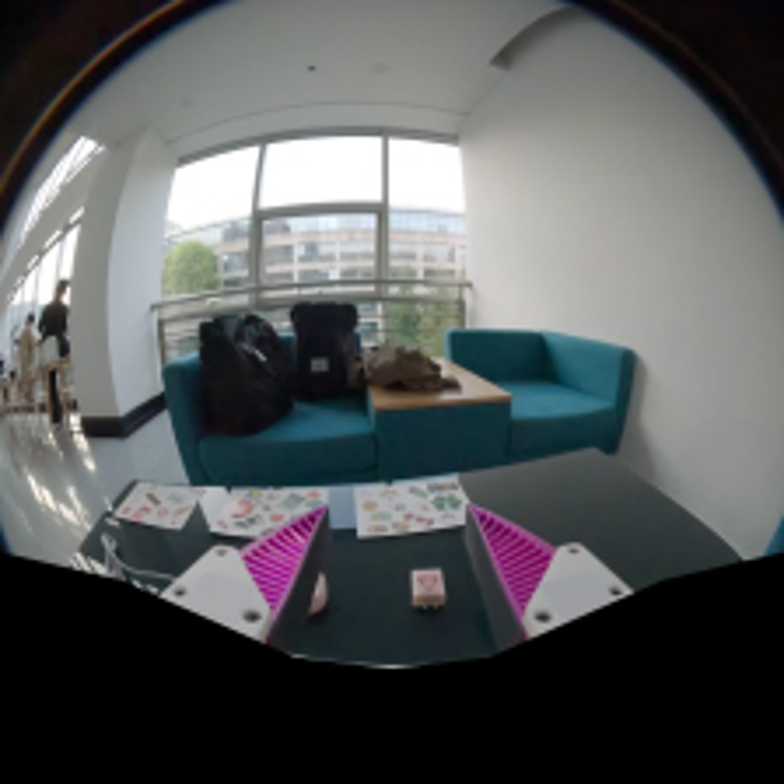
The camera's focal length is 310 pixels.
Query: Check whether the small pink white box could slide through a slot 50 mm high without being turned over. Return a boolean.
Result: true
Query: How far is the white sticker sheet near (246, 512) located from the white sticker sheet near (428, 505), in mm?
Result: 337 mm or so.
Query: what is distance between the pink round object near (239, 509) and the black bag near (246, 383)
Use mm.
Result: It's about 488 mm.
